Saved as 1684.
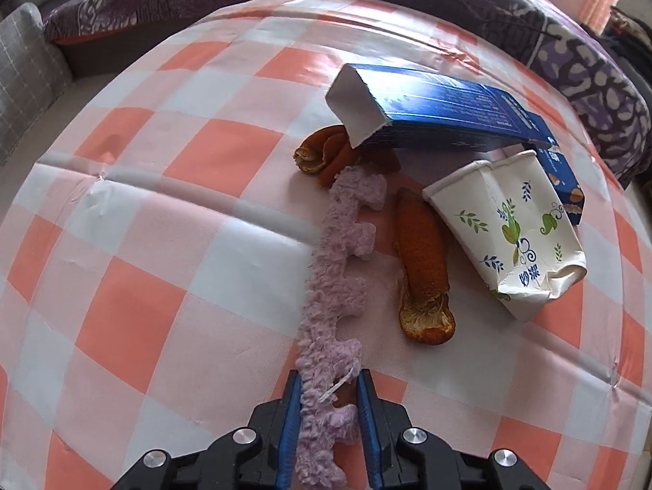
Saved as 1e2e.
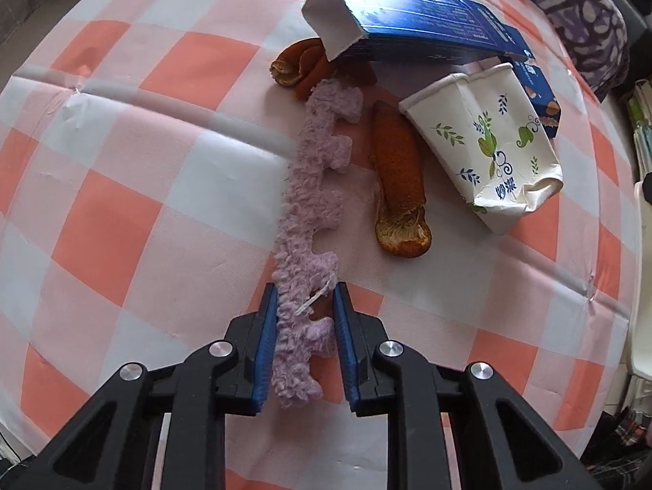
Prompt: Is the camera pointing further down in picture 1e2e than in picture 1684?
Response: Yes.

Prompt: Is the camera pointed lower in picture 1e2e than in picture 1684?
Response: Yes.

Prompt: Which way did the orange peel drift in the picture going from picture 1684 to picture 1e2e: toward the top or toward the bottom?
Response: Toward the top.

